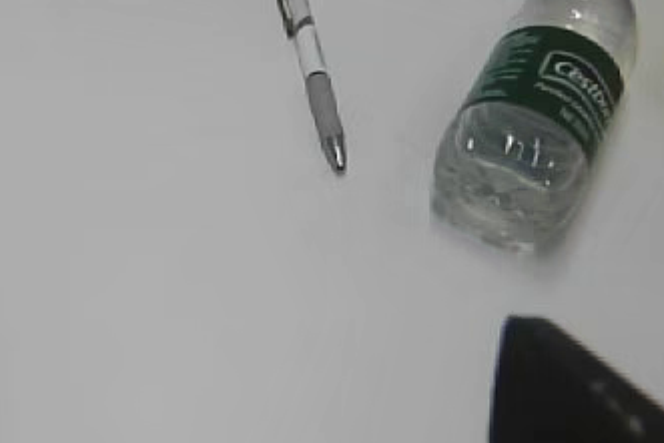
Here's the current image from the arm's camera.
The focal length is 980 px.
| the bottle at x=522, y=139 lateral side relative to the gripper | Right |
| gripper advance needed to reach the bottle at x=522, y=139 | 26.0 cm |
